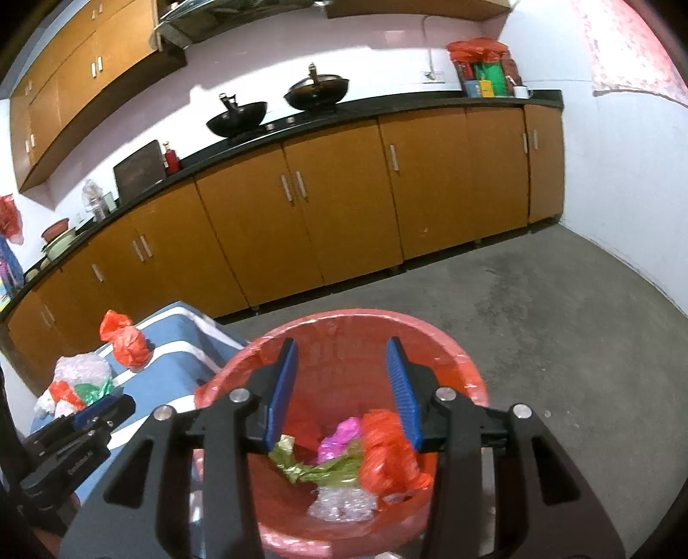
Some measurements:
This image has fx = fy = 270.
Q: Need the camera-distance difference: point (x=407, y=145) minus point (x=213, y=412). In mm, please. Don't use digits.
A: Eight hundred sixty-seven millimetres.
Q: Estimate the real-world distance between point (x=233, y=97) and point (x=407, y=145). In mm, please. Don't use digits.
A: Seven hundred eighty-three millimetres.
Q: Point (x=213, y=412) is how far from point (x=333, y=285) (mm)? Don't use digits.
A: One thousand two hundred seventeen millimetres.
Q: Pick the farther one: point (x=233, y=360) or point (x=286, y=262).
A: Point (x=286, y=262).
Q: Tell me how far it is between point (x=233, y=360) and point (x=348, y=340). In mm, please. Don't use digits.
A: One hundred forty-six millimetres.
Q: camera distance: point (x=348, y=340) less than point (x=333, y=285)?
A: Yep.
